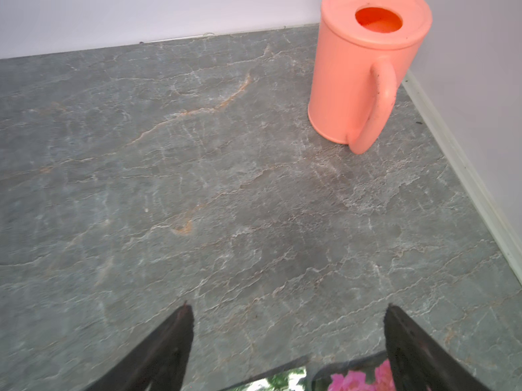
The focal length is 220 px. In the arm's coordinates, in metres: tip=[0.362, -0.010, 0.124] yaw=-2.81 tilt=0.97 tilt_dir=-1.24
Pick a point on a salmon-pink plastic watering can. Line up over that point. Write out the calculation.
Salmon-pink plastic watering can: at (372, 34)
Spot straight below the gripper: (286, 324)
Offset right in the picture ≈ 0.066 m
Offset up in the picture ≈ 0.188 m
Picture right, in the arm's axes = (cos(yaw), sin(yaw)) = (cos(-2.81), sin(-2.81)) = (-0.946, -0.326)
Picture up, in the arm's axes = (-sin(yaw), cos(yaw)) = (0.326, -0.946)
Move = offset right × picture right + offset up × picture up = 0.066 × (-0.946, -0.326) + 0.188 × (0.326, -0.946) = (-0.001, -0.199) m
Goal = tip + move = (0.362, -0.010) + (-0.001, -0.199) = (0.361, -0.209) m
Distance to move = √((-0.001)² + (-0.199)²) = 0.199 m
Already lined up (within 0.02 m)? 0.199 ≥ 0.02, so no
